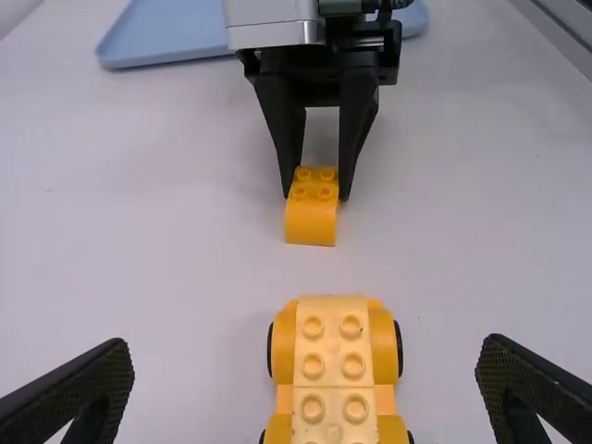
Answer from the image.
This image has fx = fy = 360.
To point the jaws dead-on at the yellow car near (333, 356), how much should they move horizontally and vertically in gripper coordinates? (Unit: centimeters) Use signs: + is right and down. 1.1, 3.9
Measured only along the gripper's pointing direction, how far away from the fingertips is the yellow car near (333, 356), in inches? 1.5
